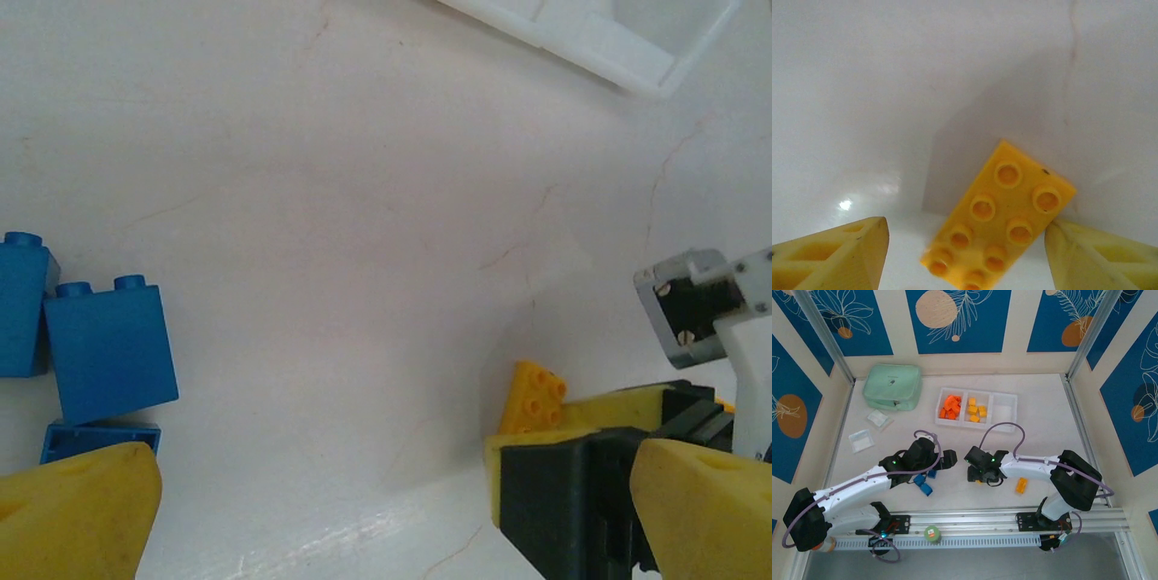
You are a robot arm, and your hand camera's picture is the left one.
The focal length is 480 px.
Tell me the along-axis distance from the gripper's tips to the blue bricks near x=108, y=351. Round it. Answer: The blue bricks near x=108, y=351: 5 cm.
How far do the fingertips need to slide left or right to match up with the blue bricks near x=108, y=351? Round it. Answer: 9 cm left, roughly.
